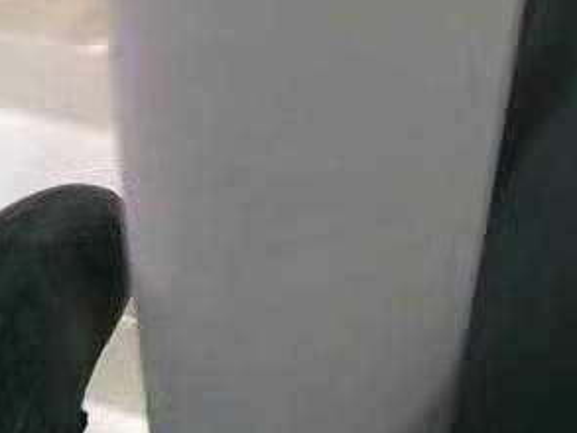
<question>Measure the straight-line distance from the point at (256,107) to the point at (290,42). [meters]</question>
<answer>Somewhere around 0.006 m.</answer>
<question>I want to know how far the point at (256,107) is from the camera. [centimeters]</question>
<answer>6.6 cm, roughly.</answer>
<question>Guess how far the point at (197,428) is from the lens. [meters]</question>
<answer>I'd estimate 0.086 m.</answer>
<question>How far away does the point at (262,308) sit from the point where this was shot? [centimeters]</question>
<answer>The point at (262,308) sits about 7.6 cm away.</answer>
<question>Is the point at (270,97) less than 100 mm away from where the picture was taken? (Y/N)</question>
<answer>Y</answer>
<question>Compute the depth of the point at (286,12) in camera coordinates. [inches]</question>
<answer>It's roughly 2.4 in from the lens.</answer>
